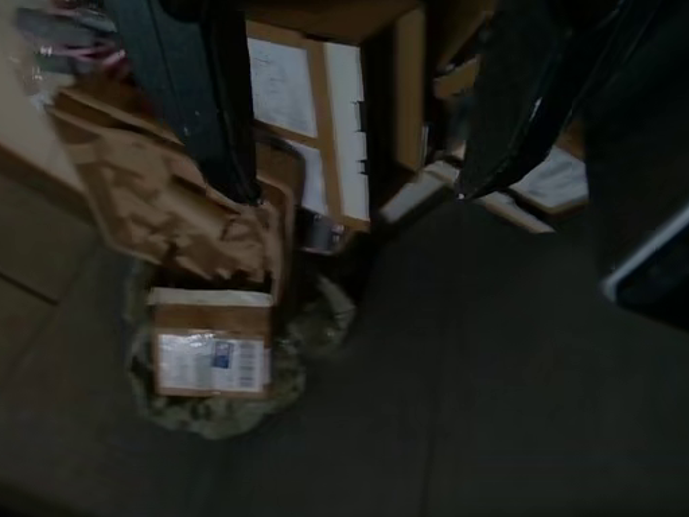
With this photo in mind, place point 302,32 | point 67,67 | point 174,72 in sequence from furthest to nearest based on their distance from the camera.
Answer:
point 67,67 > point 302,32 > point 174,72

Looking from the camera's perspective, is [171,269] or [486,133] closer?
[486,133]

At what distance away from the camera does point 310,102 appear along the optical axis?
0.53 metres

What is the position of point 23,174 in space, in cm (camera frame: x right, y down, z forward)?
(-60.4, -15.8, 94.9)

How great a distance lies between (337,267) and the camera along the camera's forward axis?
0.91 metres

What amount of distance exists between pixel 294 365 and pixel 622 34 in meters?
0.83

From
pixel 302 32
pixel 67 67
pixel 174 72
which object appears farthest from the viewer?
pixel 67 67

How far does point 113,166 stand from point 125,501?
22.16 inches

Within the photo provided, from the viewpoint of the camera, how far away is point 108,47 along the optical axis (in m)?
0.68

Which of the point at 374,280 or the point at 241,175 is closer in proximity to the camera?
the point at 241,175

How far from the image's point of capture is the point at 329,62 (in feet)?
1.56

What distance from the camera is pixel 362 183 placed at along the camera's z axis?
1.868ft

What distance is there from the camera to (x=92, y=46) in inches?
27.02

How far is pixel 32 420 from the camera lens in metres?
0.83

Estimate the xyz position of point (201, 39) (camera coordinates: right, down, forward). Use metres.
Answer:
(-0.018, -0.028, 0.066)

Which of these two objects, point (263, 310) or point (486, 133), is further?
point (263, 310)

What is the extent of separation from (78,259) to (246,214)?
462 millimetres

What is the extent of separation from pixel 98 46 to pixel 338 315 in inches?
21.04

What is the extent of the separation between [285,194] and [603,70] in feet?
1.78

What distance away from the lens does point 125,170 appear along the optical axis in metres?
0.71

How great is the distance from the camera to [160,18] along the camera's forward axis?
0.212 feet

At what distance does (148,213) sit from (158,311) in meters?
0.15

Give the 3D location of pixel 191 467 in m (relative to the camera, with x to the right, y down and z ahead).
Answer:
(-0.281, 0.385, 0.946)
